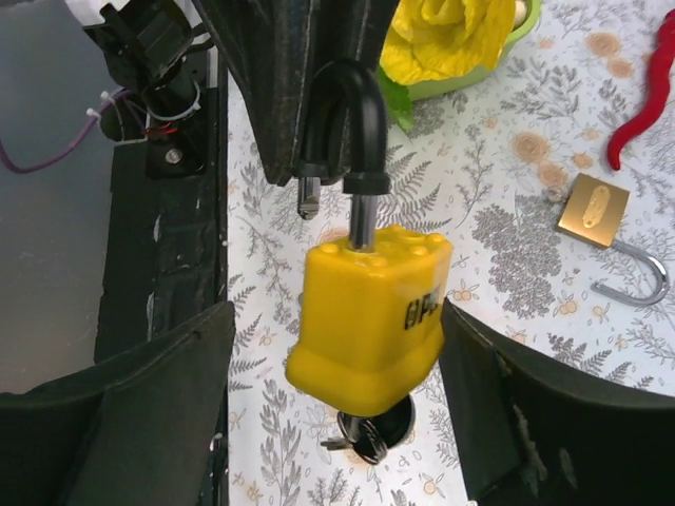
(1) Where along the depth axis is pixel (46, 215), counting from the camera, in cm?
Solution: about 46.4 centimetres
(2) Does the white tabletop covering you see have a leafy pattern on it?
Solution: Yes, it does.
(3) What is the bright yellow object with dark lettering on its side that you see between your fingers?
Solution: It is a padlock.
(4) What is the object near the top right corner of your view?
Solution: A red chilli
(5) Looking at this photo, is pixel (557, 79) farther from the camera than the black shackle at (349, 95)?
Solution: yes
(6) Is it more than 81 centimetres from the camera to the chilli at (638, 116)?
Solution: no
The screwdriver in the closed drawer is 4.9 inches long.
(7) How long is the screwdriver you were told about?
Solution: 4.9 inches
